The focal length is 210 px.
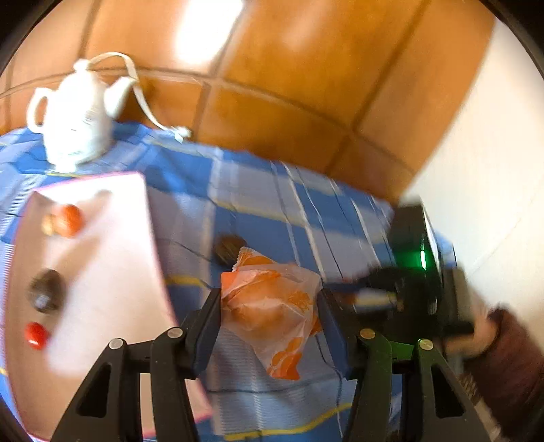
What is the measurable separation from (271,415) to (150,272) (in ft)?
0.61

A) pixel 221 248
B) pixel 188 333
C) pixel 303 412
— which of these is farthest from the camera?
pixel 221 248

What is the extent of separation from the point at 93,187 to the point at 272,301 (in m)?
0.29

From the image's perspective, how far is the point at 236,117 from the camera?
439 mm

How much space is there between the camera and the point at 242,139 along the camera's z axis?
0.48 m

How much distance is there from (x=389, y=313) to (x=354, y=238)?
28.1 cm

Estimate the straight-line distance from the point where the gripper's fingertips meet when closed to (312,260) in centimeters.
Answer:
19.9

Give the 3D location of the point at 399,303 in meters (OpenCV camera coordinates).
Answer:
(0.115, 0.059, 0.154)

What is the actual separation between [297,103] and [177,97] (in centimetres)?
28.6

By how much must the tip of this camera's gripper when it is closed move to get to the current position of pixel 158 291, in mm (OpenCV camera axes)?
(-99, 13, 31)

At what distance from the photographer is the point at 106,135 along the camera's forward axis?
26.9 centimetres

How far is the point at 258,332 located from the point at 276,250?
20.9 cm

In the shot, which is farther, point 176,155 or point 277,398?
point 176,155

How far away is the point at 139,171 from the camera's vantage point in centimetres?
28.0

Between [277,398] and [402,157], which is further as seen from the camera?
[402,157]

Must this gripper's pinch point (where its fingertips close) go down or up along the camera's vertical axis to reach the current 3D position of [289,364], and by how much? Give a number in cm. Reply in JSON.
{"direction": "down", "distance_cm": 2.5}

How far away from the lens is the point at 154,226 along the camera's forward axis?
0.762 ft

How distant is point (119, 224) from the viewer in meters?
0.21

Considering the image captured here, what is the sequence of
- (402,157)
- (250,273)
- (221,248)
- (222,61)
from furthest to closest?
1. (402,157)
2. (222,61)
3. (221,248)
4. (250,273)

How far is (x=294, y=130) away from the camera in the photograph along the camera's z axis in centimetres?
48.8

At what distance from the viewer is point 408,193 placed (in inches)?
27.66

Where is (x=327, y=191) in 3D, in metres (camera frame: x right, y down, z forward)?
(0.148, -0.118, 0.514)

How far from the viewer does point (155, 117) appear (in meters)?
0.39

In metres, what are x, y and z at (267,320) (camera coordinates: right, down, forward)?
(-0.001, 0.040, 0.095)

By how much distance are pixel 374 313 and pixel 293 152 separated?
0.48 m

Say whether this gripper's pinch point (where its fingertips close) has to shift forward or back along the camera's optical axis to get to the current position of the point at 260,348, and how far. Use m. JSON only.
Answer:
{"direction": "back", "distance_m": 0.033}
